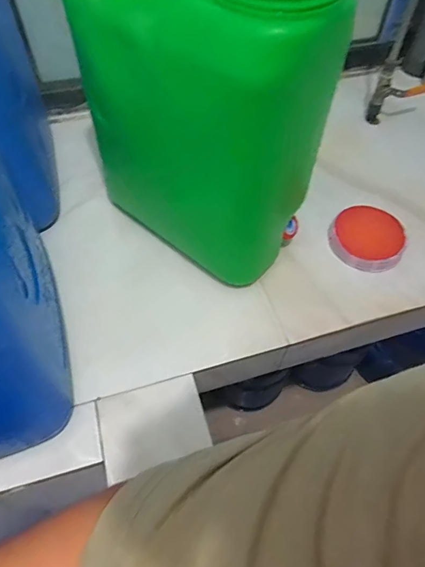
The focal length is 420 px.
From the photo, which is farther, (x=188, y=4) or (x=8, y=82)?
(x=8, y=82)

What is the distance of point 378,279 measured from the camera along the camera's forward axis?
66.6 cm

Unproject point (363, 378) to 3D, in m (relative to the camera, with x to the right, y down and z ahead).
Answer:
(0.513, 0.317, 1.460)

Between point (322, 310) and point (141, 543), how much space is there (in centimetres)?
50.1

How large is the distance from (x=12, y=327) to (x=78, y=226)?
1.337 ft

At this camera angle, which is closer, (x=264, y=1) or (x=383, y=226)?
(x=264, y=1)

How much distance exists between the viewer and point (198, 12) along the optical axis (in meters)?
0.364

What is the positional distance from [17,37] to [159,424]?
67.3 cm

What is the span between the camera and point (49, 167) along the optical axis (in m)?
0.683

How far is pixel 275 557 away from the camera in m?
0.172

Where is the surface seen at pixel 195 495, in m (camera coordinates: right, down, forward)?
(-0.008, 0.096, 0.198)

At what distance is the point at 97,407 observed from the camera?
1.792 feet

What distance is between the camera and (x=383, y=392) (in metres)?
0.193

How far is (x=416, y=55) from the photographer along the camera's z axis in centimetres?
99.0

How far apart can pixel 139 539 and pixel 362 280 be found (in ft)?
1.835

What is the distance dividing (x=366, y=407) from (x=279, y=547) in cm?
6.6

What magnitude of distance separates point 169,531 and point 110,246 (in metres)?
0.633

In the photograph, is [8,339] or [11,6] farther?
[11,6]

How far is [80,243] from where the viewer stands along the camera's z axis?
0.765 m

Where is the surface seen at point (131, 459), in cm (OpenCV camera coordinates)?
(-9.5, 20.3, 50.5)

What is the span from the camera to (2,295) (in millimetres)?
372

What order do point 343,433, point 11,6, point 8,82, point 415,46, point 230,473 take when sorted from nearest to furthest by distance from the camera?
point 343,433 → point 230,473 → point 8,82 → point 11,6 → point 415,46

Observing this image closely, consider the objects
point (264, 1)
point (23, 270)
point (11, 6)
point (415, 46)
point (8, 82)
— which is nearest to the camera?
point (264, 1)
